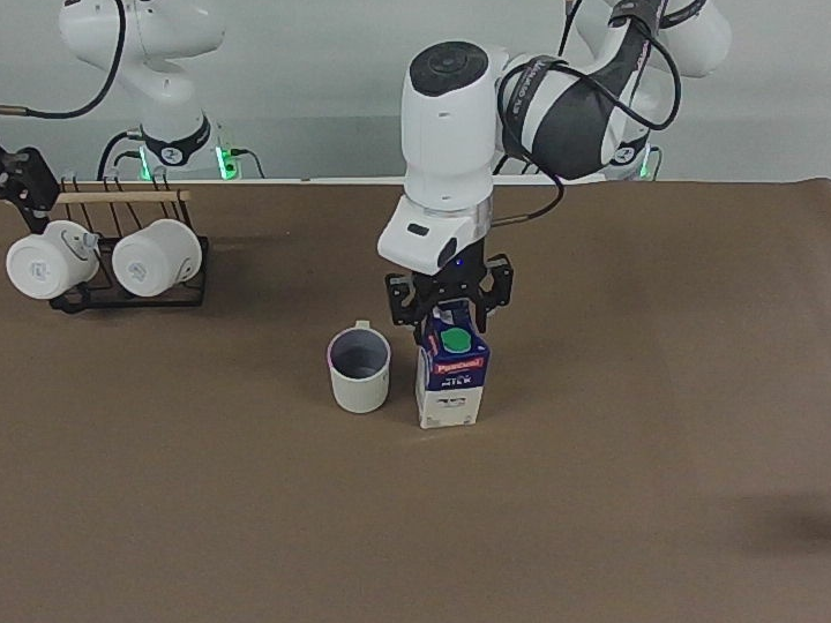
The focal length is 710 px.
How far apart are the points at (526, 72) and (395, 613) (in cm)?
61.1
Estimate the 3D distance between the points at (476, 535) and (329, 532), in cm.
18.3
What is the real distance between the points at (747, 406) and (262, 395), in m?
0.68
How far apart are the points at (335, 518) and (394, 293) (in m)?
0.31
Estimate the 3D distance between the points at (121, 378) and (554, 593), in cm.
65.1
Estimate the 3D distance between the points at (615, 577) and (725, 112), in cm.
151.7
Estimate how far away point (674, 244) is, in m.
1.17
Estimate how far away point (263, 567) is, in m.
0.86
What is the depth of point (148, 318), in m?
1.07
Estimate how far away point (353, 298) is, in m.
1.10
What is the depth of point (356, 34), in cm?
169.2
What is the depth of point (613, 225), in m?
1.19
